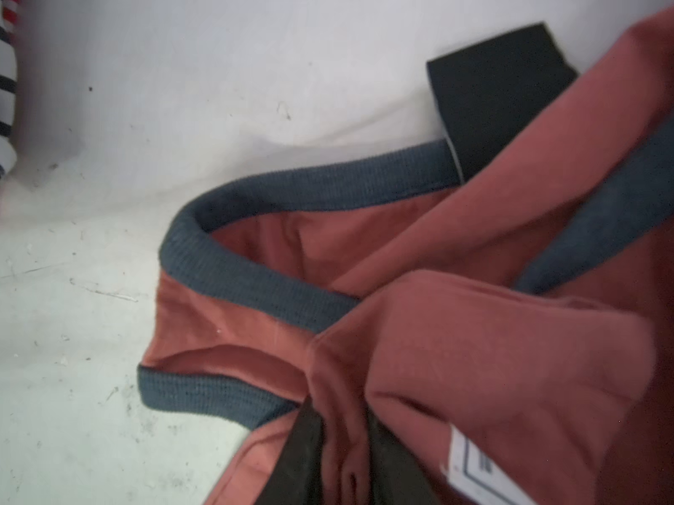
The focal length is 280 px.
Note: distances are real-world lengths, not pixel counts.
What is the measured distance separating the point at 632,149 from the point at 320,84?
0.097 meters

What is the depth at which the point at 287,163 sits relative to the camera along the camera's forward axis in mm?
106

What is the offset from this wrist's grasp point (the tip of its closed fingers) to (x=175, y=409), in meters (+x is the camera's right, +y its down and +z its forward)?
(-0.062, 0.004, 0.010)

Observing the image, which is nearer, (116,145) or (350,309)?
(350,309)

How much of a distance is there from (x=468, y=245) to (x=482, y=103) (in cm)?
4.2

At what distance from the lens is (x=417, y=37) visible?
0.093m

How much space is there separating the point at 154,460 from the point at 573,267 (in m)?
0.178

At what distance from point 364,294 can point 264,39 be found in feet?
0.312

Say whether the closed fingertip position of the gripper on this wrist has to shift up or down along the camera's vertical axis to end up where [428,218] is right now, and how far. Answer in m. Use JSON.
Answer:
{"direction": "up", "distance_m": 0.059}

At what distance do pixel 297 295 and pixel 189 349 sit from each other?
5.1 cm

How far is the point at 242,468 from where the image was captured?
0.112 meters

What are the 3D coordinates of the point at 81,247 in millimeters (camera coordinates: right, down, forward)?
(-117, -2, 132)

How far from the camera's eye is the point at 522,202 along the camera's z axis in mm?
81

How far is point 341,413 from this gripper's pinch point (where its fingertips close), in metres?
0.021

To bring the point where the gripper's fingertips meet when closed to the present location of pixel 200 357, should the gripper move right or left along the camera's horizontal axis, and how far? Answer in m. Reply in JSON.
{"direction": "left", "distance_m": 0.054}

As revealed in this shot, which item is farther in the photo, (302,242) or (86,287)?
(86,287)

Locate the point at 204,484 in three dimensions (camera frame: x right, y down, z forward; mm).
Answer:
(-57, 93, 123)

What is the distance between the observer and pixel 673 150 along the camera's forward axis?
0.074 meters

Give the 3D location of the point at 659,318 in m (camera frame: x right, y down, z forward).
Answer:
(0.093, 0.018, 0.080)

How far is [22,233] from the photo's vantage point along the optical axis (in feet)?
0.459

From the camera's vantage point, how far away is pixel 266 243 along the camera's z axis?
100 millimetres

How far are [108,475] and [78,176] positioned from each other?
0.427ft

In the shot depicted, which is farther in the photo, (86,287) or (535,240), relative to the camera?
(86,287)

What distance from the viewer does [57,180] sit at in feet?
0.435

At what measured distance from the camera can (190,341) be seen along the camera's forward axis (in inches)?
4.17
